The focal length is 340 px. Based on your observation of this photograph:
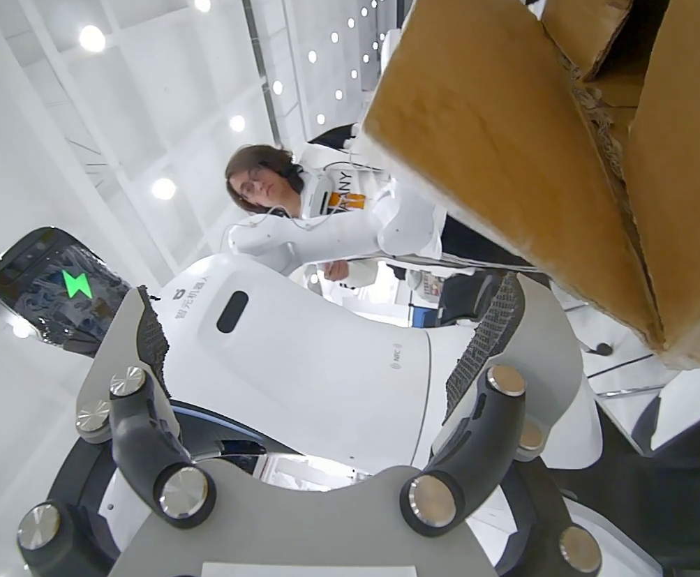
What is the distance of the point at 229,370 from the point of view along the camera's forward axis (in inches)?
15.79

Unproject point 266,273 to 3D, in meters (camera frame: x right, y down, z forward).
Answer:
(-0.129, -0.020, 0.489)

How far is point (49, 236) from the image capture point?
0.489 meters

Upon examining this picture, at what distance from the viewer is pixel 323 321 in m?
0.469

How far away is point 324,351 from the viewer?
1.454 ft

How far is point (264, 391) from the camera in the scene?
40.4 centimetres

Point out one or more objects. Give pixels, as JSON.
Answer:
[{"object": "box", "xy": [518, 153]}]

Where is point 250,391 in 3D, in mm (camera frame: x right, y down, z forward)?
(-123, 125, 400)

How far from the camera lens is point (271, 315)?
0.446 metres

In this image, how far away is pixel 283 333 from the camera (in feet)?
1.441

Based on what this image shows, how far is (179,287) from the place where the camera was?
0.466 metres
